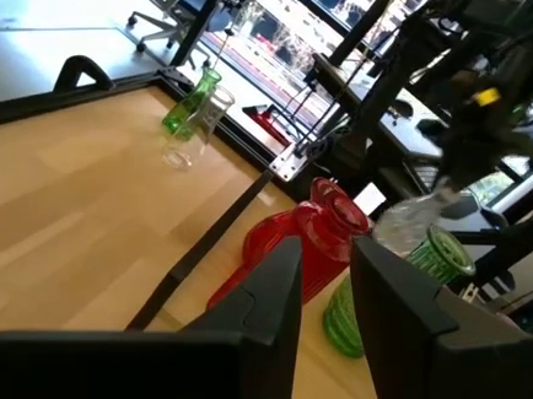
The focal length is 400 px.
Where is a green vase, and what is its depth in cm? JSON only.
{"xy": [189, 104], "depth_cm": 69.9}
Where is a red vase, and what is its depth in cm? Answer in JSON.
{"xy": [326, 220], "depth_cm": 24.5}
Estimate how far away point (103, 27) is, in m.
2.73
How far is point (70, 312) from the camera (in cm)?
38.2
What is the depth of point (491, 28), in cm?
56.5
